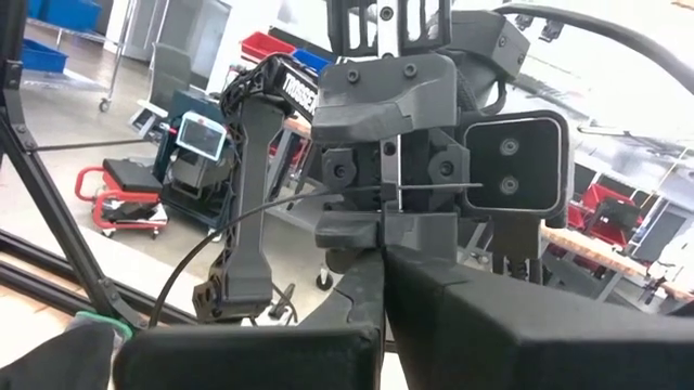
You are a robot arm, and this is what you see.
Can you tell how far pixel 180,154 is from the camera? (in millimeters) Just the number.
2408
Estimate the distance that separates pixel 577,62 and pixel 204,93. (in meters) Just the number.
3.905
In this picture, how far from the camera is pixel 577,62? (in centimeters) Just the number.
385.5
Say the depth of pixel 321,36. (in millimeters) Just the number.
4331
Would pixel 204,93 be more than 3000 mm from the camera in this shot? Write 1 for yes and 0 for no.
0
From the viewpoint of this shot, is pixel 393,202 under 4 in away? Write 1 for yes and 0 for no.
0
